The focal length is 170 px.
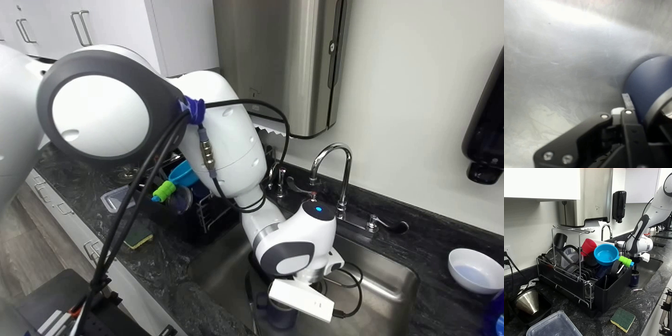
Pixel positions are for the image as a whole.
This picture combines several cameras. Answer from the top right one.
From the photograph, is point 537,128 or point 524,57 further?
point 537,128

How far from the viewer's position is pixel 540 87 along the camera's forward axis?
0.669 ft

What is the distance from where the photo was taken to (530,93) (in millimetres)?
206

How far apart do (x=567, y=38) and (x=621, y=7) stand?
66 mm

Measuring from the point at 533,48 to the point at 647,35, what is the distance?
12.6 centimetres

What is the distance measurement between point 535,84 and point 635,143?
0.487ft

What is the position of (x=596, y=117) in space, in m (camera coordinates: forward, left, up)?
(0.118, -0.006, -0.023)

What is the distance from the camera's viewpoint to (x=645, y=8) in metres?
0.18

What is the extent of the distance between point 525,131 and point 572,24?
142 millimetres

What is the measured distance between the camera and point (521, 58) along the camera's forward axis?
0.640ft

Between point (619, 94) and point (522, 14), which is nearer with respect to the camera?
point (522, 14)

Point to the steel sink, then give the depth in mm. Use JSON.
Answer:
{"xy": [546, 58], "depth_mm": 194}

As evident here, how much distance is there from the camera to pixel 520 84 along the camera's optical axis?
20.4 cm

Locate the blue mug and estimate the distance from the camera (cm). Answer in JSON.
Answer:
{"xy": [658, 72], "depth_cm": 14.3}

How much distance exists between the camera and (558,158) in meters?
0.08

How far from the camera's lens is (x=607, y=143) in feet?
0.40

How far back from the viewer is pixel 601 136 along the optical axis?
4.74 inches

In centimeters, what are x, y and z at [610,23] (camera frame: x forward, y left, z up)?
(18.2, -2.4, 6.5)
